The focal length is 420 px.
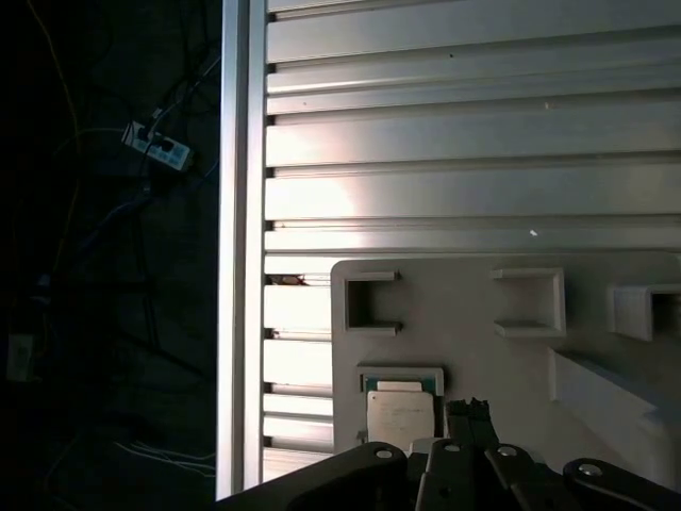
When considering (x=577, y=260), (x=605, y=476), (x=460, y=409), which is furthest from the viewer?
(x=577, y=260)

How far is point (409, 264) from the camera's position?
27.8cm

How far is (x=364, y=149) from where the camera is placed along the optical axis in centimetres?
29.2

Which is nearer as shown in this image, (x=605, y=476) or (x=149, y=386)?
(x=605, y=476)

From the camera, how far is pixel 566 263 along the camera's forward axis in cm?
25.6

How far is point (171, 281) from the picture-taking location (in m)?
1.347

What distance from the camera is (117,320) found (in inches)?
55.06

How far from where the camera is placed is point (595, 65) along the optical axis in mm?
256

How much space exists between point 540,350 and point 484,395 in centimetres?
4.3

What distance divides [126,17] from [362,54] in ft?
5.004

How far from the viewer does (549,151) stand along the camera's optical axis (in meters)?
0.261

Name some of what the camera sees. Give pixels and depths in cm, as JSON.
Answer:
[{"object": "cpu", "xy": [399, 416], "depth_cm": 26.4}, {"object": "ribbed metal table", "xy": [468, 128], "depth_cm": 27.5}]

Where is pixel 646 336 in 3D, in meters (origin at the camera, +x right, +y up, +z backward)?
(0.160, -0.038, -0.217)

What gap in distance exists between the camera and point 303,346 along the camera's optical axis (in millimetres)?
297

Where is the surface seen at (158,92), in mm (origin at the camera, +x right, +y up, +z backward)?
(-597, 567, -1385)

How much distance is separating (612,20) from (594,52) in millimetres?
21

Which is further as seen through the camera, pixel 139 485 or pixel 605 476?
pixel 139 485

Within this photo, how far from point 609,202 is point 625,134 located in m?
0.042
